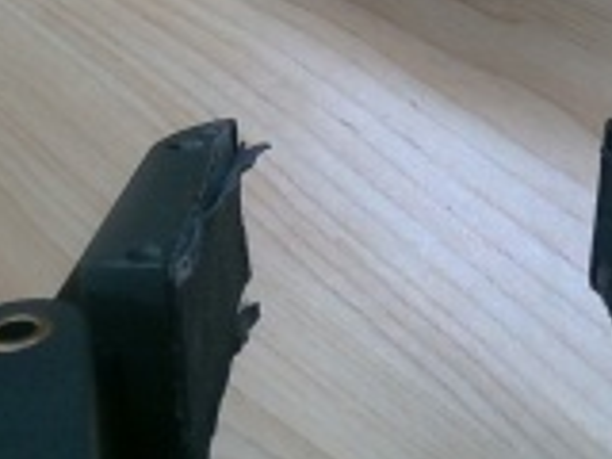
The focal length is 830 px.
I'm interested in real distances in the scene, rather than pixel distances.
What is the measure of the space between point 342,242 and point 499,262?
37mm

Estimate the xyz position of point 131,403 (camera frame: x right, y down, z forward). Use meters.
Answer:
(-0.015, 0.015, 0.076)

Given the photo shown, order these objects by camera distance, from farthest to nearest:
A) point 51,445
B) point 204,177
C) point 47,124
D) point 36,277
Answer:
point 47,124
point 36,277
point 204,177
point 51,445

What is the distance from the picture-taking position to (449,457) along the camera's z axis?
16.8 centimetres

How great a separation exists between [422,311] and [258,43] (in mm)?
95

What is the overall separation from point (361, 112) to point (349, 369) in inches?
2.59

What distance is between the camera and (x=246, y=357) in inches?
7.58

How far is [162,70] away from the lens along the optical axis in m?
0.240

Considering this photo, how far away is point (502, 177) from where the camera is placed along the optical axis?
190 mm

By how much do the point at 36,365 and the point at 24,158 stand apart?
0.188 m

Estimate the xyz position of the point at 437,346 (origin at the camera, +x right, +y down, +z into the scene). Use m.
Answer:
(0.028, 0.024, 0.179)

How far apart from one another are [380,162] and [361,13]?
49mm

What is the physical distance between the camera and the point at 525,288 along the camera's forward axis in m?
0.177

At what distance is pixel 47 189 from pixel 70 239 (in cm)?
2.0

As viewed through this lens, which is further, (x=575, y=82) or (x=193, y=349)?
(x=575, y=82)

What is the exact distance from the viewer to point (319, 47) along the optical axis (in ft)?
0.736

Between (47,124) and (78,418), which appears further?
(47,124)

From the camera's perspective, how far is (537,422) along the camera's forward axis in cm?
16.5

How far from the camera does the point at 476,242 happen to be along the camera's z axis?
18.5cm

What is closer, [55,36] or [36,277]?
[36,277]

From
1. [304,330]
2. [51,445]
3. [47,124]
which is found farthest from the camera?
[47,124]

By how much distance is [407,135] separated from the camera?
0.203 m

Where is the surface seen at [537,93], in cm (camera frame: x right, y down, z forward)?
(5.6, -3.3, 19.6)
